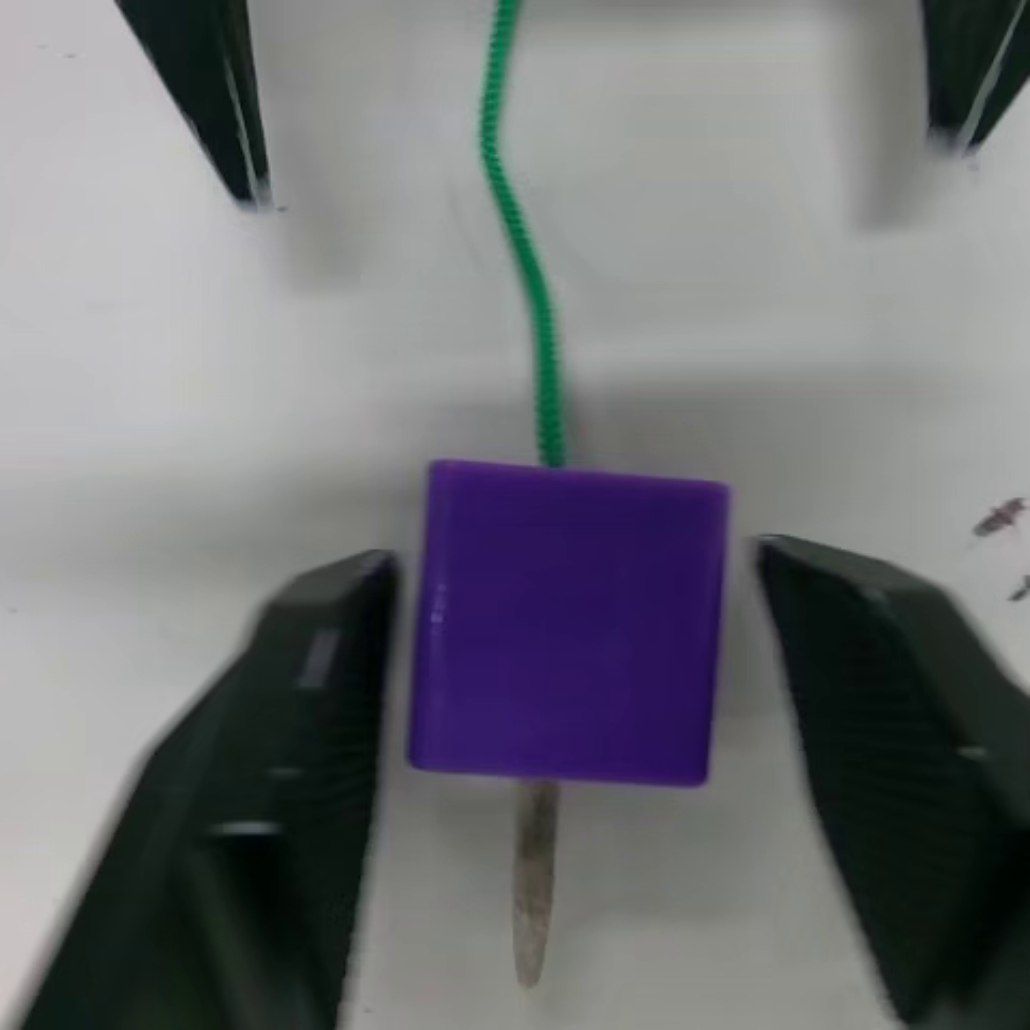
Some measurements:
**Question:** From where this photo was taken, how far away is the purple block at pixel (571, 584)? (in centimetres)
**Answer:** 8.2 cm

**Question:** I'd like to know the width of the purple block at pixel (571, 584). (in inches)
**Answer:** 1.2 in

